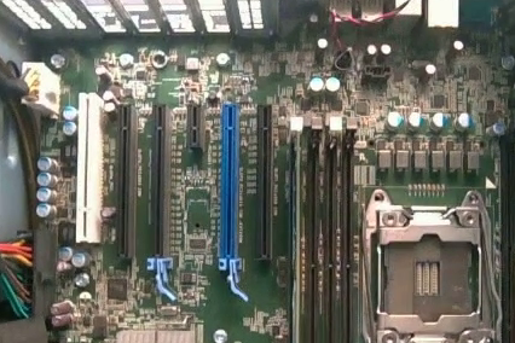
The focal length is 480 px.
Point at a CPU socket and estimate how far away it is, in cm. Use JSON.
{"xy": [424, 282], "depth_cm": 27.8}
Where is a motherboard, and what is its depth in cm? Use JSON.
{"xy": [317, 225], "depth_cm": 27.9}
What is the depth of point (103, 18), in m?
0.264
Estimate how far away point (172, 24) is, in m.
0.271
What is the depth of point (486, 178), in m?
0.281
